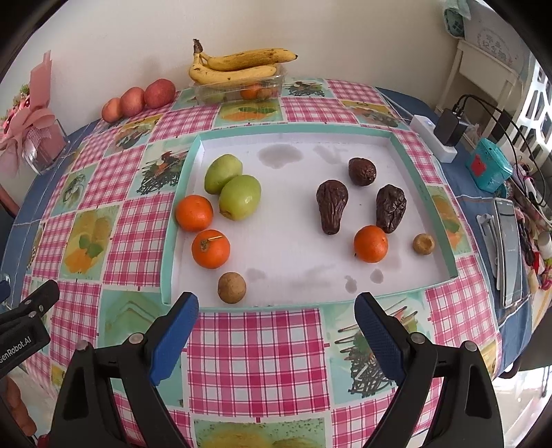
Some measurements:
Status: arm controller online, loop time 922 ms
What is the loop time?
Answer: The loop time is 922 ms.
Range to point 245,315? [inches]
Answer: That's 6.9 inches.
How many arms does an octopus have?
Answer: Eight arms
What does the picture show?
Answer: A white tray with a green rim holds assorted round and oval produce on a patterned table, with bananas in a clear container behind it and black gripper arms in front.
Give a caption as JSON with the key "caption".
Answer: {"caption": "Assorted produce in a tray on a patterned table"}
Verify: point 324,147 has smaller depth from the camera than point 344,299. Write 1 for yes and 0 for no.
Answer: 0
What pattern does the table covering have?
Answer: It has a patchwork of pink-and-white checks and squares printed with fruit and plants.
